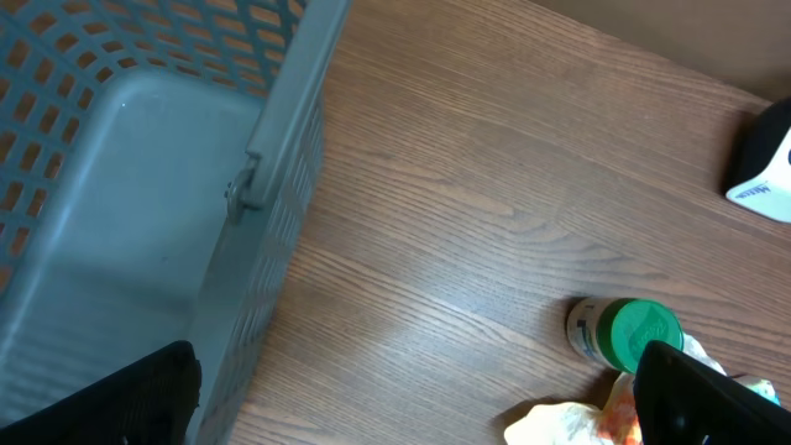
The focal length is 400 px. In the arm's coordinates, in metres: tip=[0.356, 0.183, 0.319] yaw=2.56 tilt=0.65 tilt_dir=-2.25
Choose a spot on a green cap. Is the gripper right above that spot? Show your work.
Green cap: at (638, 322)
Spot straight below the gripper: (371, 315)
Offset right in the picture ~ 0.228 m
Offset up in the picture ~ -0.001 m
Picture right, in the arm's axes = (cos(yaw), sin(yaw)) = (cos(2.56), sin(2.56)) = (-0.836, 0.549)
Picture up, in the arm's axes = (-sin(yaw), cos(yaw)) = (-0.549, -0.836)
Move = offset right * picture right + offset up * picture up = 0.228 * (-0.836, 0.549) + (-0.001) * (-0.549, -0.836) = (-0.190, 0.126) m
Goal = tip + move = (0.356, 0.183) + (-0.190, 0.126) = (0.166, 0.309) m
Length of the move = sqrt((-0.190)**2 + 0.126**2) = 0.228 m
Lined up (within 0.02 m)? 0.228 >= 0.02, so no
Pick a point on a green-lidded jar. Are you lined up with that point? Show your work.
Green-lidded jar: at (613, 325)
Spot straight below the gripper: (371, 315)
Offset right in the picture ~ 0.206 m
Offset up in the picture ~ -0.004 m
Picture right, in the arm's axes = (cos(yaw), sin(yaw)) = (cos(2.56), sin(2.56)) = (-0.836, 0.549)
Picture up, in the arm's axes = (-sin(yaw), cos(yaw)) = (-0.549, -0.836)
Move = offset right * picture right + offset up * picture up = 0.206 * (-0.836, 0.549) + (-0.004) * (-0.549, -0.836) = (-0.170, 0.116) m
Goal = tip + move = (0.356, 0.183) + (-0.170, 0.116) = (0.186, 0.299) m
Length of the move = sqrt((-0.170)**2 + 0.116**2) = 0.206 m
Lined up (within 0.02 m)? 0.206 >= 0.02, so no
